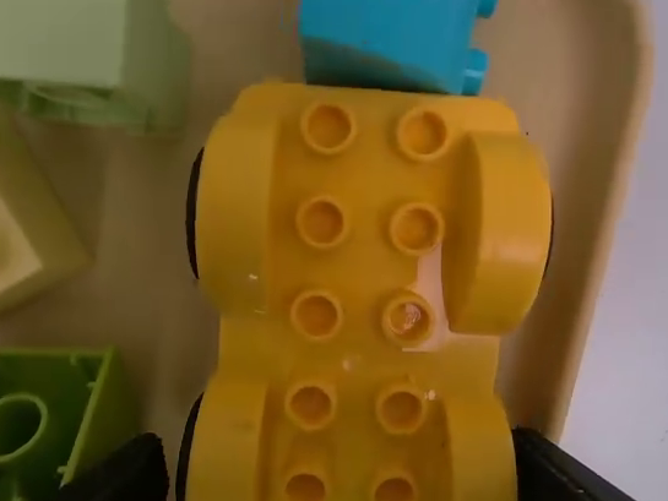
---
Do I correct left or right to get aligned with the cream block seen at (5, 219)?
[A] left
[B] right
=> [A]
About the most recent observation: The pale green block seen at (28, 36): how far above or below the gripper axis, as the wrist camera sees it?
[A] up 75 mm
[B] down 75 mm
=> [A]
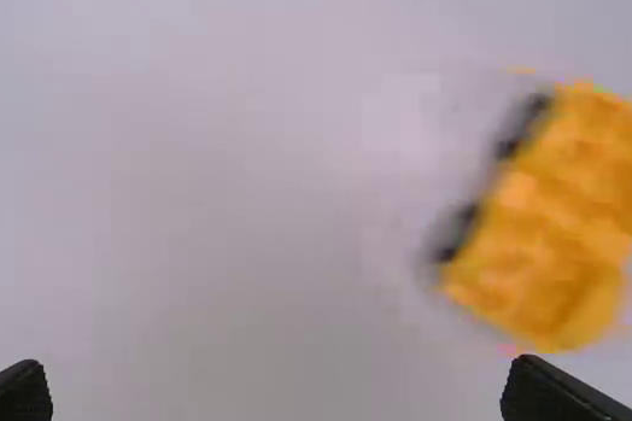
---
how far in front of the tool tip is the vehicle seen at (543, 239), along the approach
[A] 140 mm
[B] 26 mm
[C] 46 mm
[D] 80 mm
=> [D]
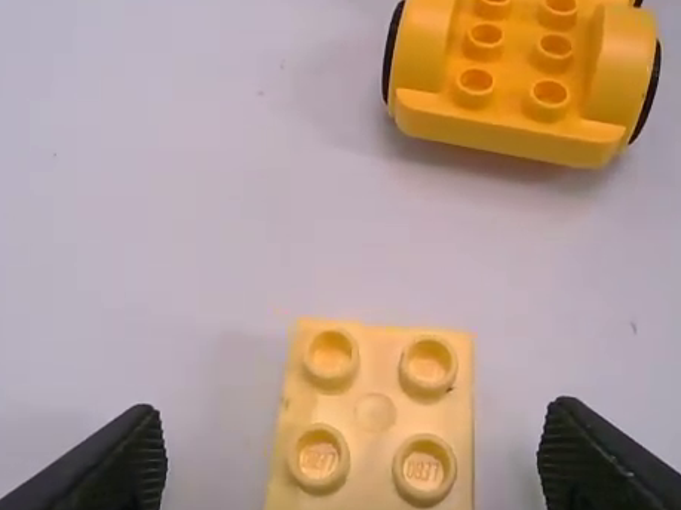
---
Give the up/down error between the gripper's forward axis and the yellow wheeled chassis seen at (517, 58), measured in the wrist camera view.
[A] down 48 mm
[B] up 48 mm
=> [B]
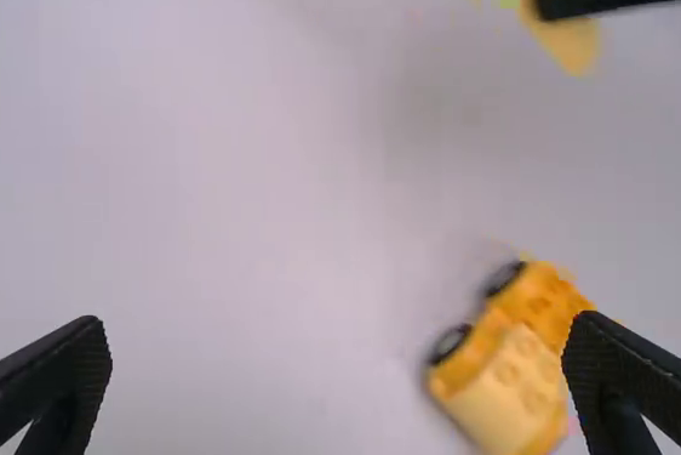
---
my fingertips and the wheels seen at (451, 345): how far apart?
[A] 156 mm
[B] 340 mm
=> [A]
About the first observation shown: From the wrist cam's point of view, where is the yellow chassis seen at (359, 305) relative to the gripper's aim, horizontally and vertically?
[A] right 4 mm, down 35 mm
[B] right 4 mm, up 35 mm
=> [B]
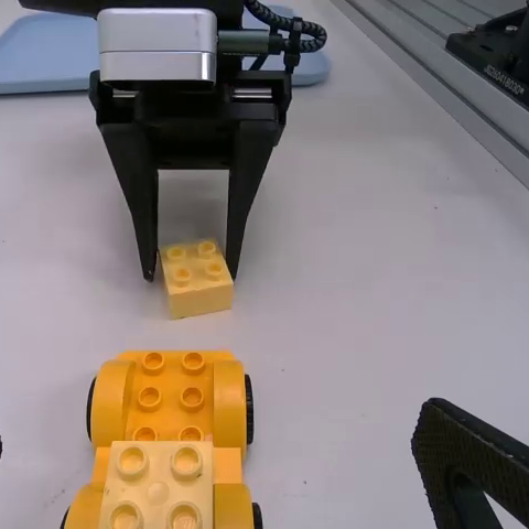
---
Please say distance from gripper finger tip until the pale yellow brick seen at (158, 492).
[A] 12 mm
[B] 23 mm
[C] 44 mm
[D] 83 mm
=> [C]
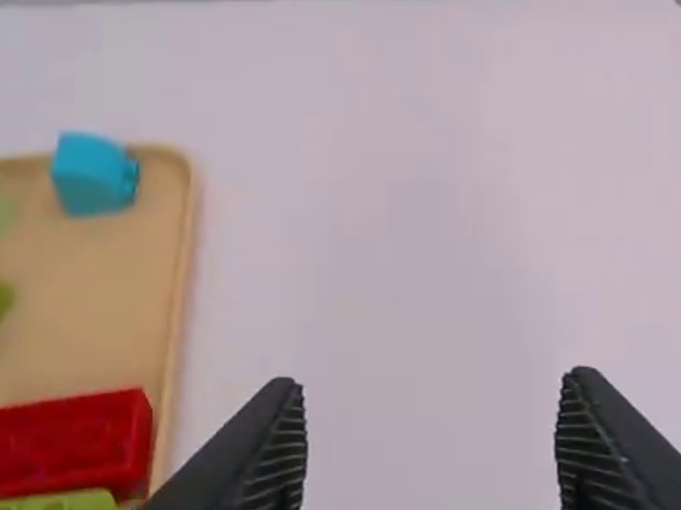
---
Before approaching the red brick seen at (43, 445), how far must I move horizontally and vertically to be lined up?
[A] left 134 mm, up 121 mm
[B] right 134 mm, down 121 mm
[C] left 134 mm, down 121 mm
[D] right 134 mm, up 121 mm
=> [C]
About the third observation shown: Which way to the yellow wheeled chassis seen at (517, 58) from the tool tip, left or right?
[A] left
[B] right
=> [B]
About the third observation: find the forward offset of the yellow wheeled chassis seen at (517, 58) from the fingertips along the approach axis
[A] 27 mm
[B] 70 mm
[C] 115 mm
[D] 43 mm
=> [B]
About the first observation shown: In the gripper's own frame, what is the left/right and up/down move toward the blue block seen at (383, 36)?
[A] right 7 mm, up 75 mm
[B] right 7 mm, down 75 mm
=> [A]
